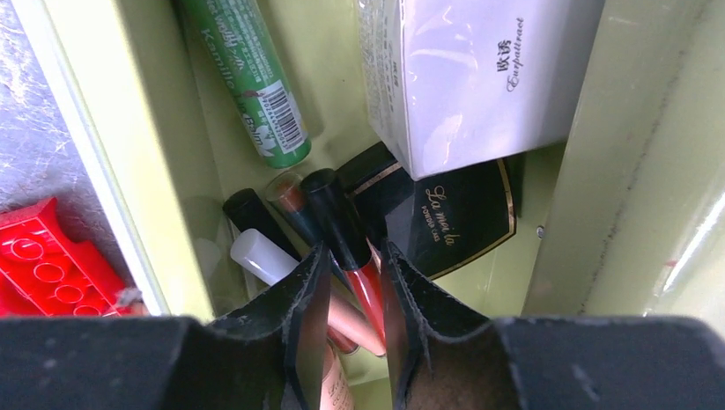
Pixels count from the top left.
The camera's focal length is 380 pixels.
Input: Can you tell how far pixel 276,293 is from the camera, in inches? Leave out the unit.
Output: 3.6
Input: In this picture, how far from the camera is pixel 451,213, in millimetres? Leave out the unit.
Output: 154
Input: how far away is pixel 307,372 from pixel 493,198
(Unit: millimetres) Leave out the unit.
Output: 106
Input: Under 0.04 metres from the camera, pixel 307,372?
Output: no
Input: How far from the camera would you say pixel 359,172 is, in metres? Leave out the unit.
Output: 0.142
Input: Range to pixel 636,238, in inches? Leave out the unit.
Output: 3.0
